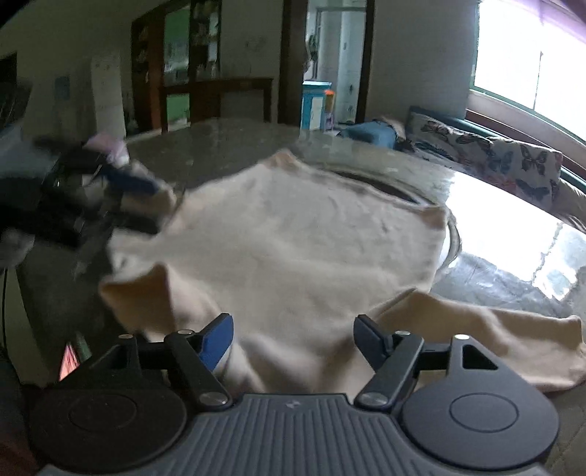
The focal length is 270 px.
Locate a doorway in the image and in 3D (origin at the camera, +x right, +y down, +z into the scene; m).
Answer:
(330, 62), at (0.598, -3.090, 3.564)

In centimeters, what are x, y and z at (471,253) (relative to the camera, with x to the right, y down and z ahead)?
(20.5, -0.2, 26.5)

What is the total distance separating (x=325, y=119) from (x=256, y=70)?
1.550 metres

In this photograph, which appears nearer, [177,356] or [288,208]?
[177,356]

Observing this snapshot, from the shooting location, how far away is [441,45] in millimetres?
1307

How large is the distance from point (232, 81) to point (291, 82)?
2.044 feet

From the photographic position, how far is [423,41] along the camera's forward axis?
1360 mm

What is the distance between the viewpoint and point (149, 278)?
0.167 meters

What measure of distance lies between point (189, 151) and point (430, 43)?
1988 mm

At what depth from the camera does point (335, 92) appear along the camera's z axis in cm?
382.0

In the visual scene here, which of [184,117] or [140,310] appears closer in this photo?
[140,310]

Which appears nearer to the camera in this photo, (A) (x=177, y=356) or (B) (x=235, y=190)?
(A) (x=177, y=356)

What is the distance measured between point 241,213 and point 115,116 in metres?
4.343

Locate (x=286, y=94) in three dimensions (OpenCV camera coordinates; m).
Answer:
(-0.059, -1.507, 2.248)

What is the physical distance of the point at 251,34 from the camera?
2.039 m

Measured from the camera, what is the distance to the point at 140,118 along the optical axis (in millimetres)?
3751

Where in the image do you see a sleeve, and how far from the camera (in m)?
[505,341], 0.158 m

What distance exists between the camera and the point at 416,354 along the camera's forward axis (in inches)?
3.00

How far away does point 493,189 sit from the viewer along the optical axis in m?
0.460
